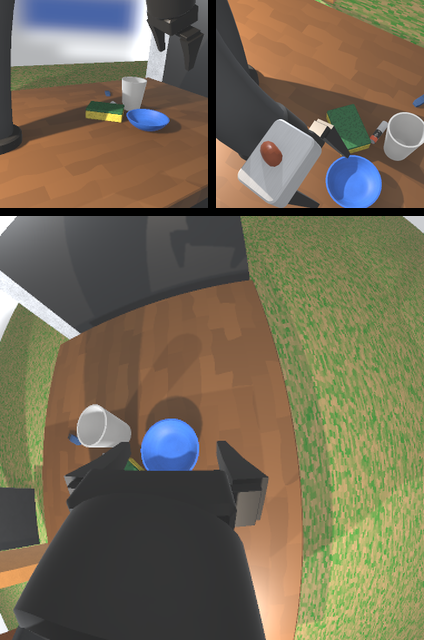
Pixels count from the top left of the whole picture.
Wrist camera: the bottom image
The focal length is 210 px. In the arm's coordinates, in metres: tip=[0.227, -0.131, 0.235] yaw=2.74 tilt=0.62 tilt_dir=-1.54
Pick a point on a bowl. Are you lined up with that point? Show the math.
Bowl: at (169, 447)
Spot straight below the gripper: (214, 459)
Error right in the picture ≈ -0.072 m
Error up in the picture ≈ 0.023 m
Picture right, in the arm's axes = (cos(yaw), sin(yaw)) = (cos(2.74), sin(2.74)) = (-0.920, 0.391)
Picture up, in the arm's axes = (-sin(yaw), cos(yaw)) = (-0.391, -0.920)
Move = error right × picture right + error up × picture up = -0.072 × (-0.920, 0.391) + 0.023 × (-0.391, -0.920) = (0.057, -0.049) m
Target = tip + move = (0.227, -0.131) + (0.057, -0.049) = (0.284, -0.180) m
Length of the move = √(0.057² + (-0.049)²) = 0.075 m
Lined up (within 0.02 m)? 0.075 ≥ 0.02, so no
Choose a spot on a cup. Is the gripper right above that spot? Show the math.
Cup: at (96, 426)
Spot straight below the gripper: (214, 459)
Error right in the picture ≈ -0.198 m
Error up in the picture ≈ 0.058 m
Picture right, in the arm's axes = (cos(yaw), sin(yaw)) = (cos(2.74), sin(2.74)) = (-0.920, 0.391)
Picture up, in the arm's axes = (-sin(yaw), cos(yaw)) = (-0.391, -0.920)
Move = error right × picture right + error up × picture up = -0.198 × (-0.920, 0.391) + 0.058 × (-0.391, -0.920) = (0.159, -0.131) m
Target = tip + move = (0.227, -0.131) + (0.159, -0.131) = (0.386, -0.262) m
Length of the move = √(0.159² + (-0.131)²) = 0.206 m
Lined up (within 0.02 m)? 0.206 ≥ 0.02, so no
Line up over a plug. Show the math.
Plug: at (73, 439)
Spot straight below the gripper: (214, 459)
Error right in the picture ≈ -0.300 m
Error up in the picture ≈ 0.046 m
Picture right, in the arm's axes = (cos(yaw), sin(yaw)) = (cos(2.74), sin(2.74)) = (-0.920, 0.391)
Picture up, in the arm's axes = (-sin(yaw), cos(yaw)) = (-0.391, -0.920)
Move = error right × picture right + error up × picture up = -0.300 × (-0.920, 0.391) + 0.046 × (-0.391, -0.920) = (0.258, -0.160) m
Target = tip + move = (0.227, -0.131) + (0.258, -0.160) = (0.485, -0.291) m
Length of the move = √(0.258² + (-0.160)²) = 0.304 m
Lined up already (within 0.02 m)? 0.304 ≥ 0.02, so no
